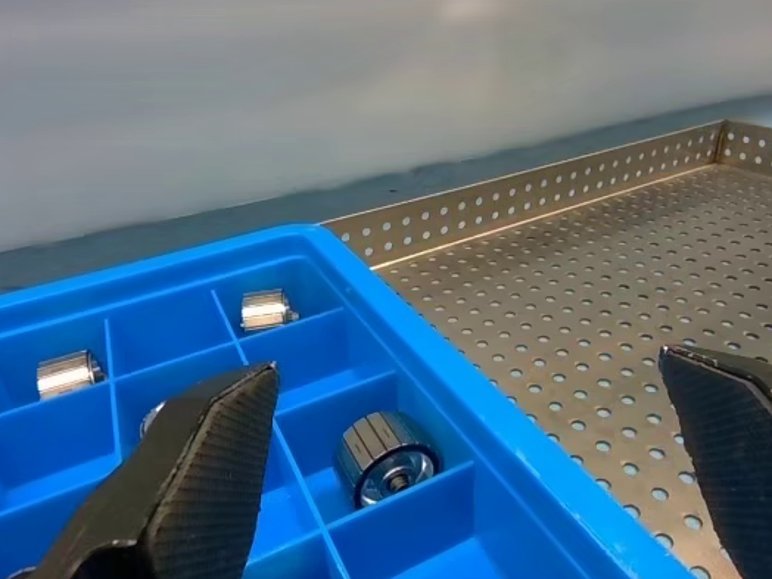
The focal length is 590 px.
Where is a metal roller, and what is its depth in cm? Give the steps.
Location: (386, 453)
Edges: (340, 475), (424, 433)
Size in pixels = √((424 - 340)² + (475 - 433)²) = 94 px
Physical size ≈ 3.4 cm
Depth = focal length × physical size / size in pixels = 590 × 3.4 / 94 = 21.3 cm
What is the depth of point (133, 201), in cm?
44.4
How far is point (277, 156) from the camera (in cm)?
48.7
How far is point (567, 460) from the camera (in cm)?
16.4
